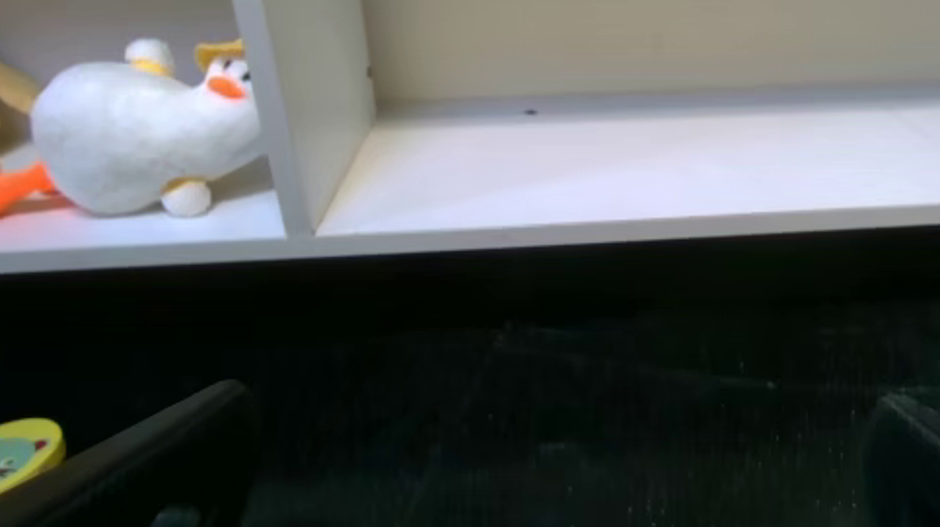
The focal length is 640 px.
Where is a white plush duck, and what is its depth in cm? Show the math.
Position in the image: (139, 135)
Endpoints: (95, 63), (102, 212)
Size in the image = √((102 - 95)² + (212 - 63)²) = 149 px
Real size ≈ 7.4 cm
Depth = focal length · real size / size in the image = 640 · 7.4 / 149 = 31.8 cm
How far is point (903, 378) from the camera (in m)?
0.339
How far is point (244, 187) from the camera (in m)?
0.345
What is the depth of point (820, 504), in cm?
27.2
